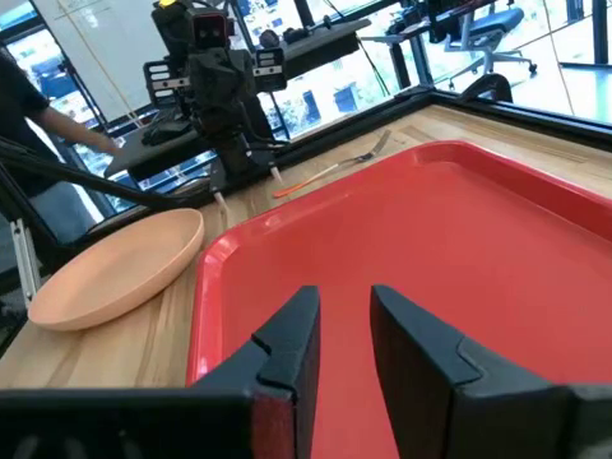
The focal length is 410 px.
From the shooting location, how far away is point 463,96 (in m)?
0.648

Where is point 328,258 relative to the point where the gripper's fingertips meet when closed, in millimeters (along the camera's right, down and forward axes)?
(12, 11, 324)

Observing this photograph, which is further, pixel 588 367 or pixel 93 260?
pixel 93 260

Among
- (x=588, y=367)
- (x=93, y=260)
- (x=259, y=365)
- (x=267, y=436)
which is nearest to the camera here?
(x=267, y=436)

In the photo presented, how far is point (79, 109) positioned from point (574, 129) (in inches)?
129.70

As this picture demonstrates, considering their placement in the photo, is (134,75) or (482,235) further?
(134,75)

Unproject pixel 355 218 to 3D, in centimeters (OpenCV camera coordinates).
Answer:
(5.7, -1.3, 48.4)

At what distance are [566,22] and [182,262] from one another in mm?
3734

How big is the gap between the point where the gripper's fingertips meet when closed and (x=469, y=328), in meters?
0.212

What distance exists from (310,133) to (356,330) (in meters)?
0.550

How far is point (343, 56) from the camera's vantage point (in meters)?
1.091

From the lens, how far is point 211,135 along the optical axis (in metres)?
0.692

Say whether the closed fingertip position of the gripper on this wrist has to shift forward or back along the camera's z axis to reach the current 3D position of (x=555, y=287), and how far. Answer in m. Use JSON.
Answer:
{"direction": "forward", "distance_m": 0.179}

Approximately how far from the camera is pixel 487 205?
40.5 cm

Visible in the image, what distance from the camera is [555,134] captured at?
0.476m

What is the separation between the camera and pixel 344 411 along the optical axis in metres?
0.270

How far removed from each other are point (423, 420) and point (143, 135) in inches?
46.91

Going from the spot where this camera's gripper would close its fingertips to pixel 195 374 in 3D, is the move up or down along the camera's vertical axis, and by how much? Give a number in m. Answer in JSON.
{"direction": "down", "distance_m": 0.095}

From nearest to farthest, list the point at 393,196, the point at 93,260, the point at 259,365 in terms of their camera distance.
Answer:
the point at 259,365 → the point at 393,196 → the point at 93,260

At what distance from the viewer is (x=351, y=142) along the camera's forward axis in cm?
73.0

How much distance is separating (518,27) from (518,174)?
3419mm

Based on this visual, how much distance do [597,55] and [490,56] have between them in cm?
71.1

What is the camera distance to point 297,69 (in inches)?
42.73

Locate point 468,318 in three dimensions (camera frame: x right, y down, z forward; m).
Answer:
(0.116, 0.063, 0.296)

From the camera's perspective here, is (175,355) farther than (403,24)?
No

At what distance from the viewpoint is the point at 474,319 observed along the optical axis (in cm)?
29.3

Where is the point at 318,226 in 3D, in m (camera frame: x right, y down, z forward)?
(0.015, -0.004, 0.503)
